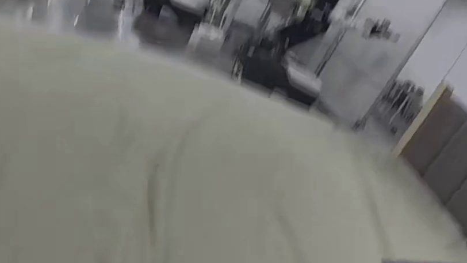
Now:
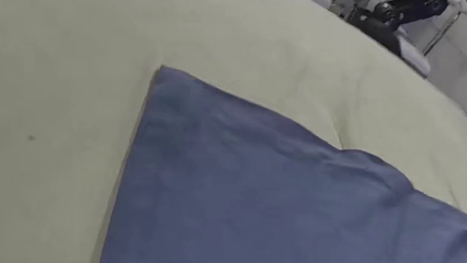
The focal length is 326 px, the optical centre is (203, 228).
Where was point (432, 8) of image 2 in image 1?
[314, 31]
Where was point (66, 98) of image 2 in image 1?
out of view
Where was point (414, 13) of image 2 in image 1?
[298, 39]
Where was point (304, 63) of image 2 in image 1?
[140, 131]
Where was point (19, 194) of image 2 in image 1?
out of view
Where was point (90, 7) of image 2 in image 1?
out of view
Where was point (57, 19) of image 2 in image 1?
out of view
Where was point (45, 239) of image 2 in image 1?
out of view
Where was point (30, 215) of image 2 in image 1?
out of view
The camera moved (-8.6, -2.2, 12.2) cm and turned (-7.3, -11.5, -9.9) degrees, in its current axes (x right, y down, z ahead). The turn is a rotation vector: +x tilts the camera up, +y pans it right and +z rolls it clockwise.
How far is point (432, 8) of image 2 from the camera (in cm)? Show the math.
Match in image 1: (314, 31)
Lens distortion: too large to triangulate
Estimated depth ≈ 159.9 cm
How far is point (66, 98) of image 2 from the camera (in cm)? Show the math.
Match in image 1: out of view, so can't triangulate
Estimated depth ≈ 17.0 cm
